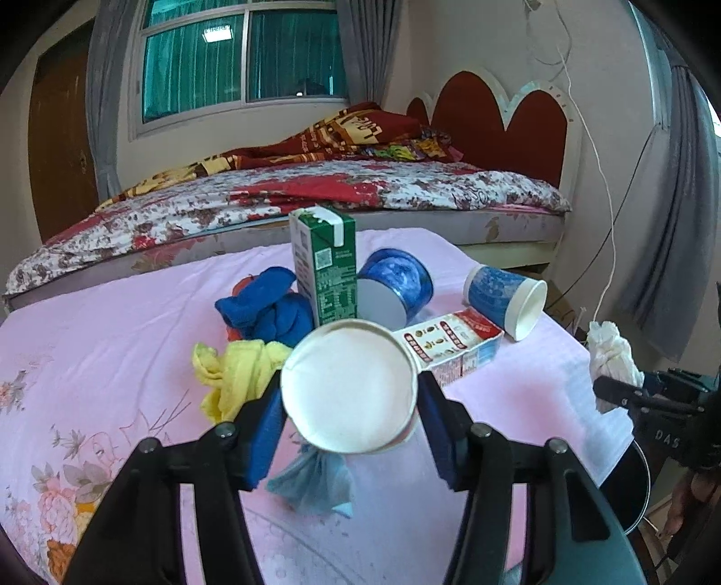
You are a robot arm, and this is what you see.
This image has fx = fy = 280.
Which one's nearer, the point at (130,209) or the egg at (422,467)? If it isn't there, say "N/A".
N/A
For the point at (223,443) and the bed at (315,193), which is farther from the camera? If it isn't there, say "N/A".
The bed at (315,193), it's more distant.
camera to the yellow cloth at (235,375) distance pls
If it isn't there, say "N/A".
Looks like 16.8cm.
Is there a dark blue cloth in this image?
Yes.
